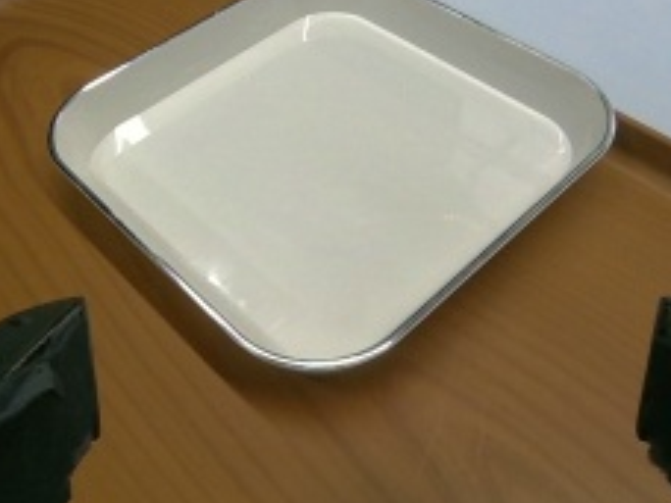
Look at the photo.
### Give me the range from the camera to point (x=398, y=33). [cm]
26.8 centimetres.

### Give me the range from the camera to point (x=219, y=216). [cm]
21.7 centimetres.

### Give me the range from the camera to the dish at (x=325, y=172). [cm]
22.6 centimetres.

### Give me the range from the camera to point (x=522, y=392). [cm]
17.4 centimetres.

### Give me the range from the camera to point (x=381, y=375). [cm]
17.9 centimetres.

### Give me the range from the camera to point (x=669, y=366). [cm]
8.8 centimetres.

